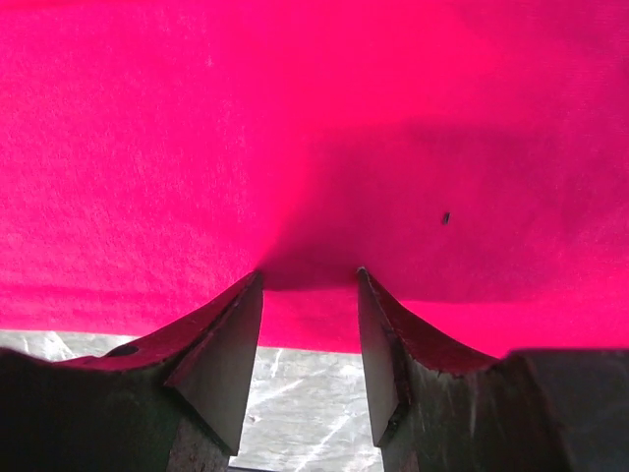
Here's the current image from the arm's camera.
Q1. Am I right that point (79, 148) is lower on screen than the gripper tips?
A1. no

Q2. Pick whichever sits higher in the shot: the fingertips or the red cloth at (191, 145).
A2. the red cloth at (191, 145)

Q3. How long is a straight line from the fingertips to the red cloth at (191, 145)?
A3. 6.5 centimetres

